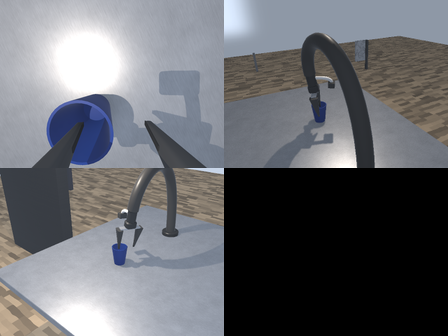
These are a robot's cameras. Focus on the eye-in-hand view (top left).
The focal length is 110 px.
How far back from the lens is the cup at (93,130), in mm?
168
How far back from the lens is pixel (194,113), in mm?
184
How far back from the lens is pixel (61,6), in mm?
181
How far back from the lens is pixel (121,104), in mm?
191
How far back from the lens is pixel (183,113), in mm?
185
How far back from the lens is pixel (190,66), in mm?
177
